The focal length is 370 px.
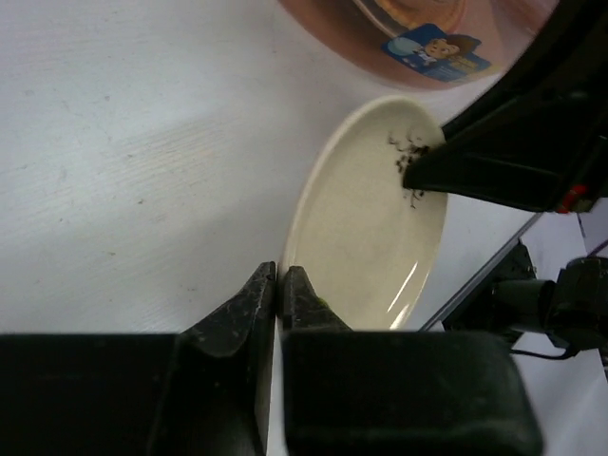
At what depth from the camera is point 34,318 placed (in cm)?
20.6

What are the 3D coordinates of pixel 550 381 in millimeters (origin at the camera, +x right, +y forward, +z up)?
(374, 544, -221)

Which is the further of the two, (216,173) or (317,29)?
(317,29)

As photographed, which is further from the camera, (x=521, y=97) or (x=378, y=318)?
(x=378, y=318)

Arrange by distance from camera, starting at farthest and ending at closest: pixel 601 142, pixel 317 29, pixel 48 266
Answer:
pixel 317 29, pixel 48 266, pixel 601 142

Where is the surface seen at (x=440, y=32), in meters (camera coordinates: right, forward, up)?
(0.109, 0.281, 0.151)

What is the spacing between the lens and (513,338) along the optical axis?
490mm

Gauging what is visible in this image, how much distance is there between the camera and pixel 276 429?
0.071 meters

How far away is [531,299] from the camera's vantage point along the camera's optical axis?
0.408 m

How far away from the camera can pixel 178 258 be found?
25.3 centimetres

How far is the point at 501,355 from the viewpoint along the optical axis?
36 millimetres

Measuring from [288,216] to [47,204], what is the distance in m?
0.164

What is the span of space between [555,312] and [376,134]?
311mm

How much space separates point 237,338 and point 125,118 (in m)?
0.214

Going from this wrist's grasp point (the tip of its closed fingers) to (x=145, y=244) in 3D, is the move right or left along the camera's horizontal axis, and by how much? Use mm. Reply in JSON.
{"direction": "left", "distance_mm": 93}

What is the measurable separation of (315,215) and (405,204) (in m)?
0.073

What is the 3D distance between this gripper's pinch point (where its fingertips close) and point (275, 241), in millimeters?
146

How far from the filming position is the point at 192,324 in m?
0.256

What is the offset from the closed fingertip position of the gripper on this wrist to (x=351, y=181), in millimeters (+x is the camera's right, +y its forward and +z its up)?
(33, 40, 42)

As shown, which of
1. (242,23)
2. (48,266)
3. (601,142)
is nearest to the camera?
(601,142)

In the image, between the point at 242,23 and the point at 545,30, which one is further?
the point at 242,23

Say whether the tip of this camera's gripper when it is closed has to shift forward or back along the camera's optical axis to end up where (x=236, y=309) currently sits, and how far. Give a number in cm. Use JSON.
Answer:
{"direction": "back", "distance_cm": 5.3}

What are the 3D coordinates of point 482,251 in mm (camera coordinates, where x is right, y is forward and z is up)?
(231, 462, -24)

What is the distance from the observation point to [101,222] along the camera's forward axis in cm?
22.8

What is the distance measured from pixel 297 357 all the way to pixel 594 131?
0.207m

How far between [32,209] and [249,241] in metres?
0.137

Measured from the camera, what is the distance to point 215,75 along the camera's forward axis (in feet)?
0.908
